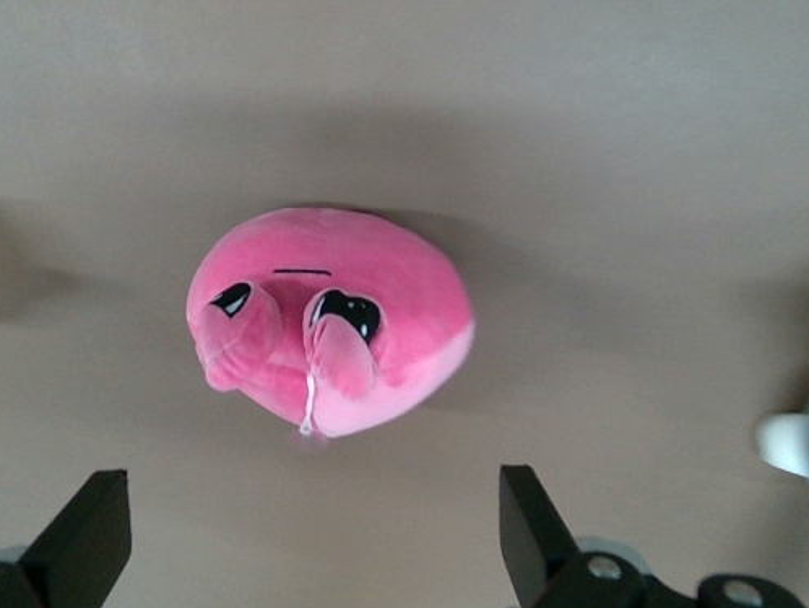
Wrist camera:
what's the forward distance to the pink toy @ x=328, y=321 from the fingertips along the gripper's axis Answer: Looks like 145 millimeters.
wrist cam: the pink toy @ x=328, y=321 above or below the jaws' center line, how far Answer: It's 8 millimeters up.
